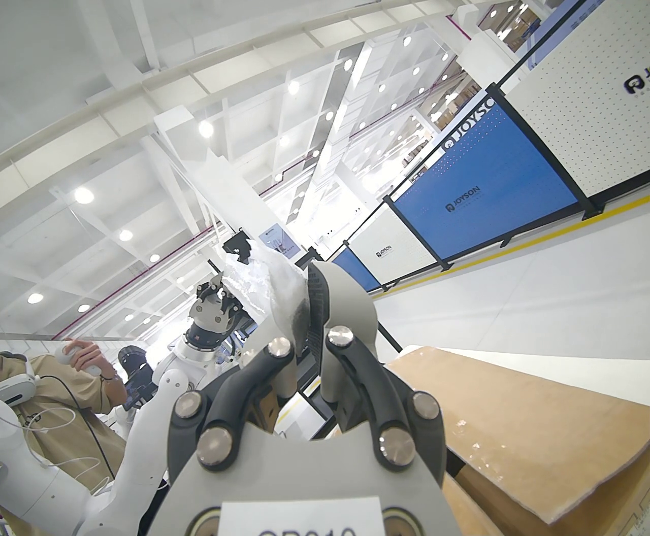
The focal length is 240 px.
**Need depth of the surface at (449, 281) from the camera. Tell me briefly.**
Looking through the camera, the surface at (449, 281) is about 2.56 meters away.

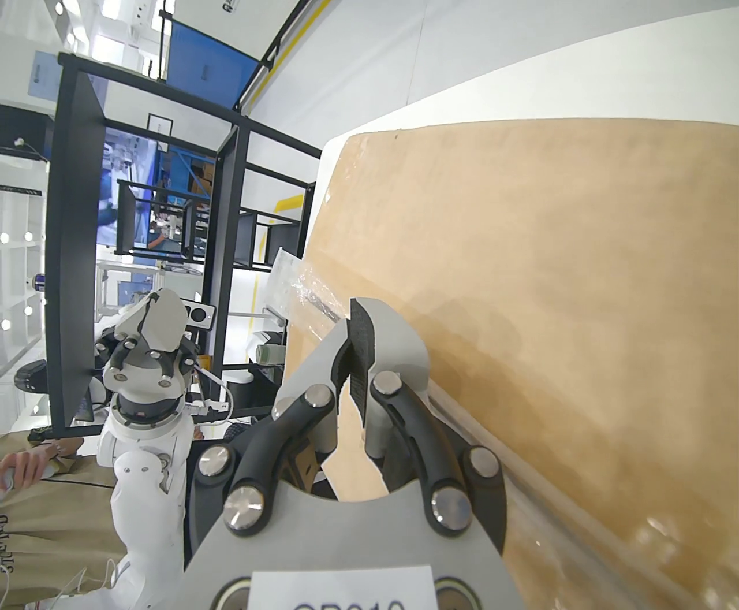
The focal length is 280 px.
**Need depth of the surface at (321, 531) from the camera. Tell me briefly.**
Looking through the camera, the surface at (321, 531) is about 0.06 meters away.

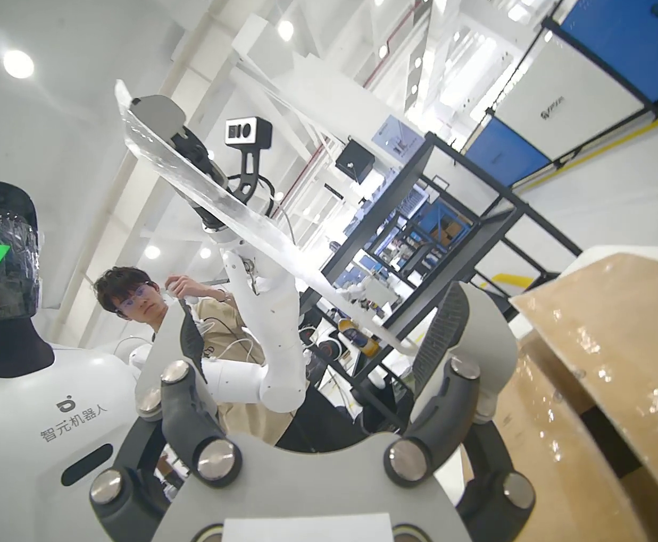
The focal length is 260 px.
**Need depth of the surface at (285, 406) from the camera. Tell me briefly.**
Looking through the camera, the surface at (285, 406) is about 0.55 meters away.

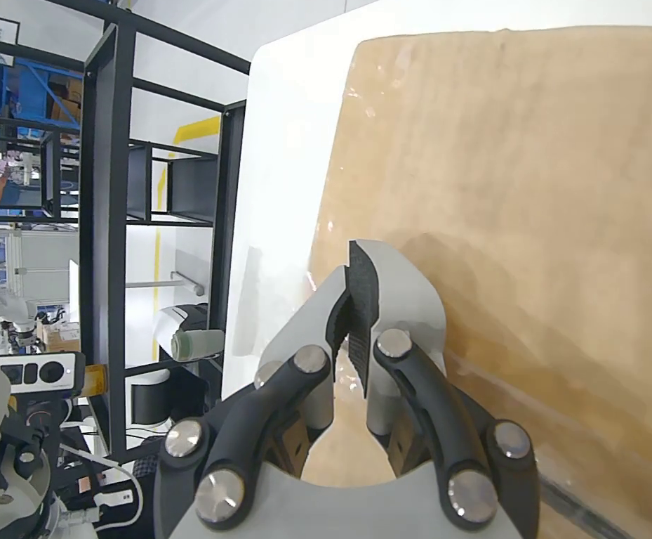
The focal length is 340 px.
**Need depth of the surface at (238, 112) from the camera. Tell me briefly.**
Looking through the camera, the surface at (238, 112) is about 0.97 meters away.

